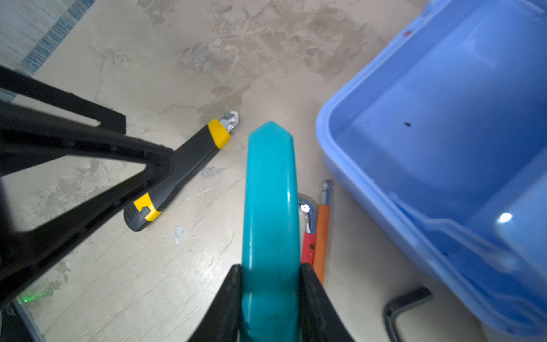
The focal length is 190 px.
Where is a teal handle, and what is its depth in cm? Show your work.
Pixel: (270, 262)
Edge pixels: (243, 231), (299, 232)
Span in the image = sqrt((299 - 243)**2 + (232 - 231)**2) = 56 px
True span ~ 2.6 cm
Distance = focal length * true span / span in the image = 190 * 2.6 / 56 = 8.8 cm
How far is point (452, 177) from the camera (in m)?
0.172
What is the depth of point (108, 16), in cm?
31.3
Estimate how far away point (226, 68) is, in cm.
24.7
